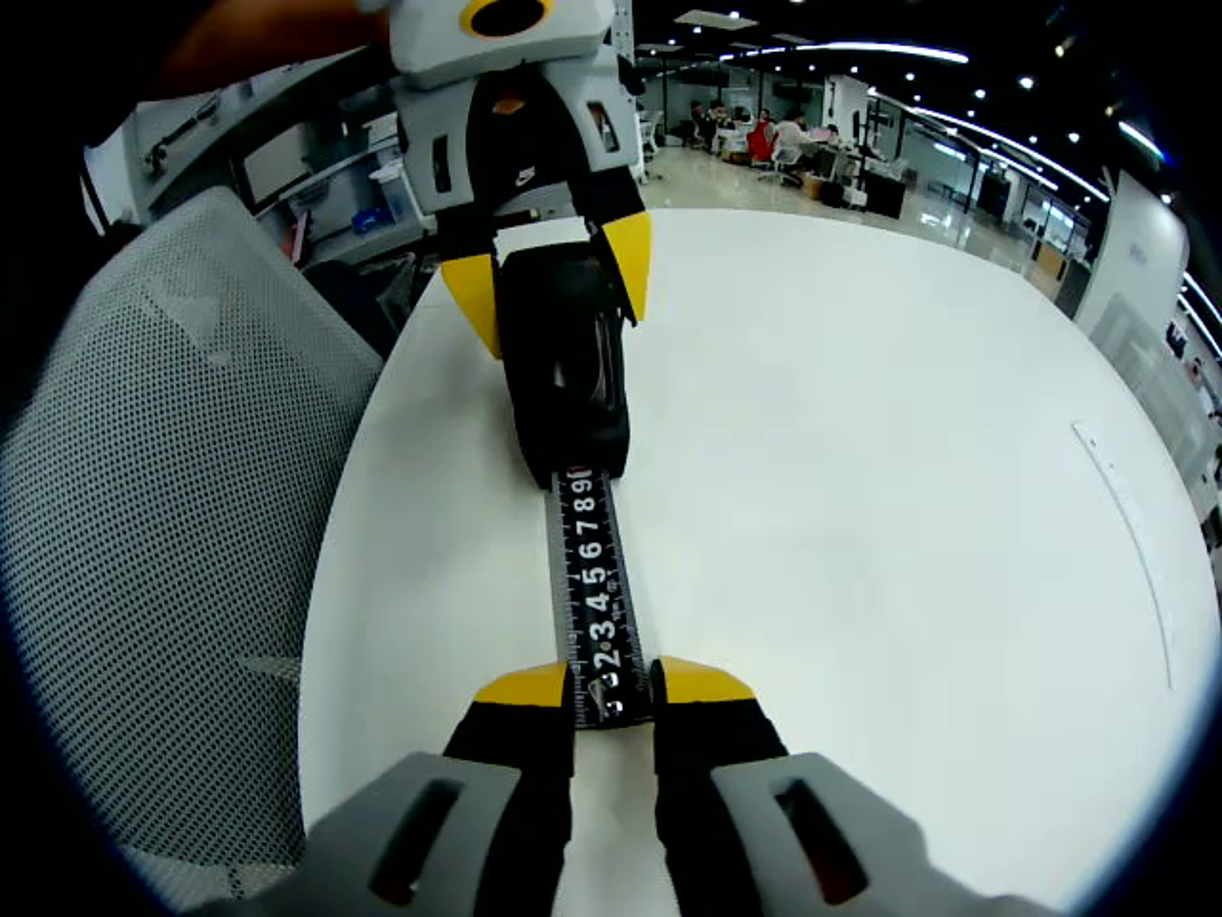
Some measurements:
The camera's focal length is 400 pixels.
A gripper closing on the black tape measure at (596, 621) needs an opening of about 2.5 cm.
